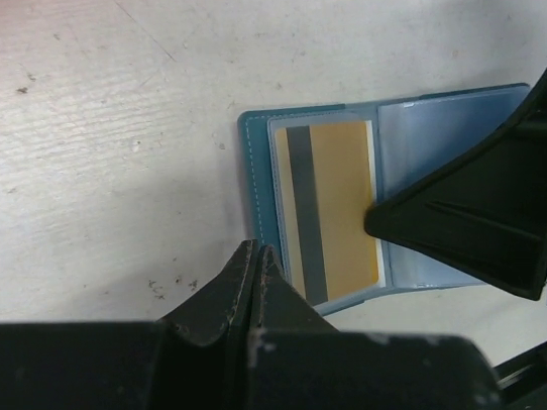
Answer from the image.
Prompt: distance from camera to the spot at pixel column 487, row 340?
Response: That's 245 millimetres.

Prompt: distance from camera to the spot at pixel column 452, row 272?
Response: That's 219 millimetres.

Prompt: distance from camera to the spot at pixel column 247, row 295?
Response: That's 95 millimetres.

Prompt: distance from camera to the spot at pixel column 238, row 211?
Response: That's 189 millimetres.

Prompt: distance from camera to the spot at pixel column 397, row 296?
Response: That's 221 millimetres.

Prompt: distance from camera to the spot at pixel column 380, row 118?
Response: That's 206 millimetres.

